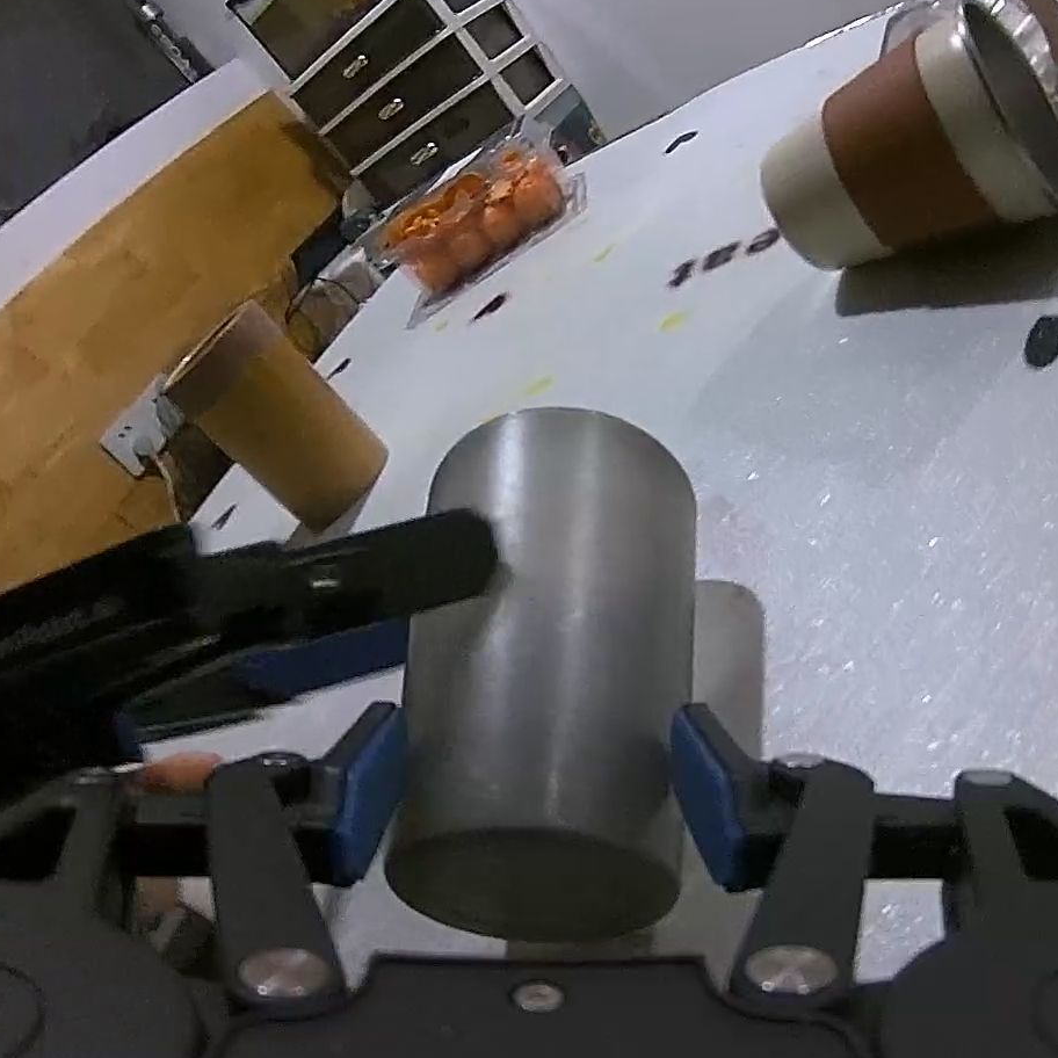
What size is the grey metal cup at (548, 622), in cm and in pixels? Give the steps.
Actual span ≈ 9.8 cm
Endpoints: (528, 939), (563, 409)
Apparent span = √((563 − 528)² + (939 − 409)²) = 531 px
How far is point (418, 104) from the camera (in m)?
1.219
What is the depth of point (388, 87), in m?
1.207
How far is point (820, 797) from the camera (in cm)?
8.7
